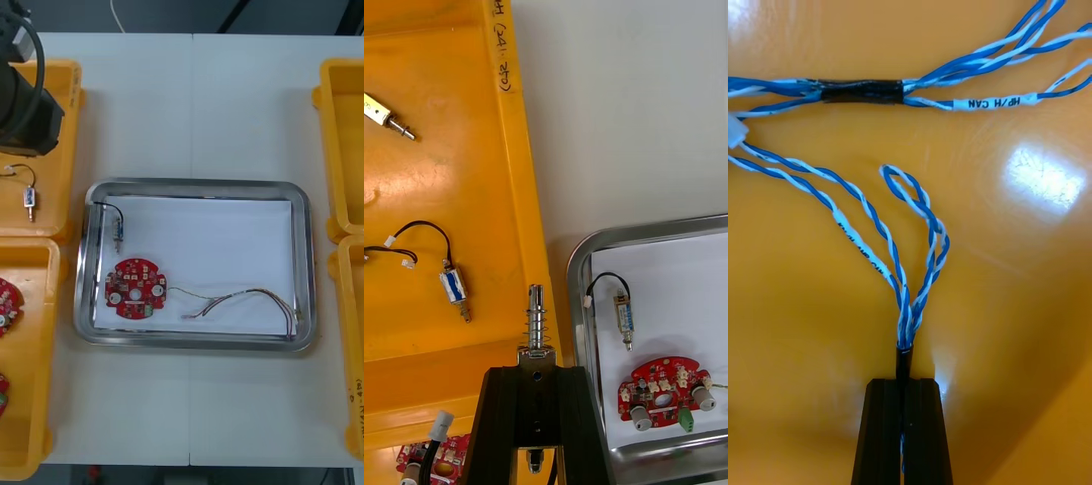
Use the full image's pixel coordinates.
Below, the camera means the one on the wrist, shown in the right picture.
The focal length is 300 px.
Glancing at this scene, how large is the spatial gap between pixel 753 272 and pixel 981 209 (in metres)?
0.065

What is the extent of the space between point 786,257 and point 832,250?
0.013 m

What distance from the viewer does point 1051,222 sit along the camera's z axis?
0.085 meters

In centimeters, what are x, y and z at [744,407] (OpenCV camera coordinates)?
(-5.2, 5.4, 9.7)

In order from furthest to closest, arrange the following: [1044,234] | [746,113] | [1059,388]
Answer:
[1059,388], [1044,234], [746,113]

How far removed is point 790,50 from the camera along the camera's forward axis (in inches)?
2.59

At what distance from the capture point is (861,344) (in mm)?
93

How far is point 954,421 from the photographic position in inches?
4.27

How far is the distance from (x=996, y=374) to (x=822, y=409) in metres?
0.061

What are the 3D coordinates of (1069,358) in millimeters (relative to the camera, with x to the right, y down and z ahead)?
(57, 40, 103)

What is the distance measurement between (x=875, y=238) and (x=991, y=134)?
0.133ft

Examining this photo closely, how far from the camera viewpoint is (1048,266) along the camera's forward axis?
9.0cm

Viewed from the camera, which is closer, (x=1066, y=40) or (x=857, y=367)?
(x=1066, y=40)

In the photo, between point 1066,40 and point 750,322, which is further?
point 750,322

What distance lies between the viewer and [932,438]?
7.9 centimetres

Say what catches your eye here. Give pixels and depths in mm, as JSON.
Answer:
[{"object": "printed tag", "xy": [990, 101], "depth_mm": 70}]

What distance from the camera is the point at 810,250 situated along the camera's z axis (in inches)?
3.21

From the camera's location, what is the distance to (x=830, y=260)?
8.3cm
